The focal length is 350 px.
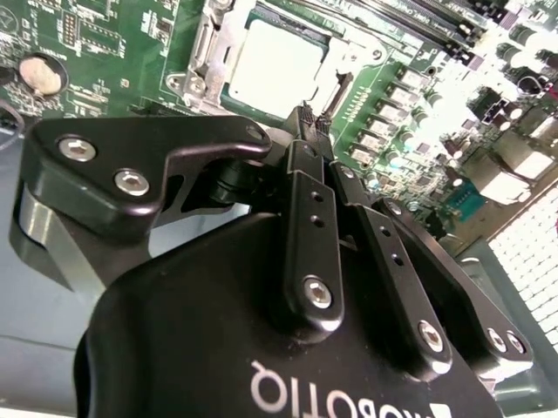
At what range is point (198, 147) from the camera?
9.8 centimetres

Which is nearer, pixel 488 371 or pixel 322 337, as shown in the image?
pixel 322 337

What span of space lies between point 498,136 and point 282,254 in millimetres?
194

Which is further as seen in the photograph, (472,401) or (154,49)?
(154,49)

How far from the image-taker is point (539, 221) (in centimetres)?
19.0

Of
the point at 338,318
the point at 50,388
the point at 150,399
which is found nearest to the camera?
the point at 150,399

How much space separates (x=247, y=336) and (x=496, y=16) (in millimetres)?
176

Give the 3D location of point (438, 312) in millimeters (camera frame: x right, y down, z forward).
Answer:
(50, 32, 105)

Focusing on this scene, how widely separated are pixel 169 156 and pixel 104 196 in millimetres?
24

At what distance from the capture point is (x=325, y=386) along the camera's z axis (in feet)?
0.205

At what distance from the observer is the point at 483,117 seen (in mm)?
189

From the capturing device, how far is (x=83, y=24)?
16.8 centimetres

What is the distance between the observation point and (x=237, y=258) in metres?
0.078

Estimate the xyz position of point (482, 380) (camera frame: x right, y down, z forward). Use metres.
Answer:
(0.055, 0.046, 0.091)

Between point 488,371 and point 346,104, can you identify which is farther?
point 346,104

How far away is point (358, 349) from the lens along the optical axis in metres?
0.073

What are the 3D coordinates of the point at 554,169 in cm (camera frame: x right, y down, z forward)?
(15.4, -2.1, 18.9)

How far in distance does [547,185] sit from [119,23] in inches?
9.51

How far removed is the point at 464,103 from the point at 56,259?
0.683 ft

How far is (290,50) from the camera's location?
169mm

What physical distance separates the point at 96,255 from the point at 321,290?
4.7 centimetres

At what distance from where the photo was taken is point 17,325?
0.133 m

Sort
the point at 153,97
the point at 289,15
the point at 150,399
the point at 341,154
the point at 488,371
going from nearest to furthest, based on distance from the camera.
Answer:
the point at 150,399
the point at 488,371
the point at 289,15
the point at 153,97
the point at 341,154
